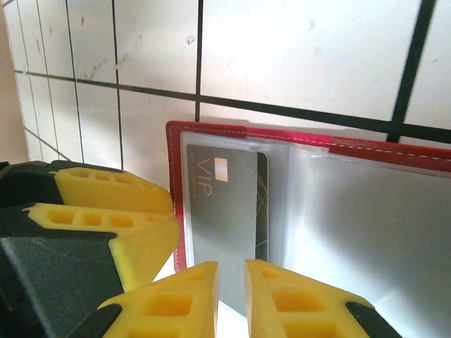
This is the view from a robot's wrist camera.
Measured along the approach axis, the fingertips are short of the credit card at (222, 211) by 0.056m.
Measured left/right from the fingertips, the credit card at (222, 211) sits 0.004m left.
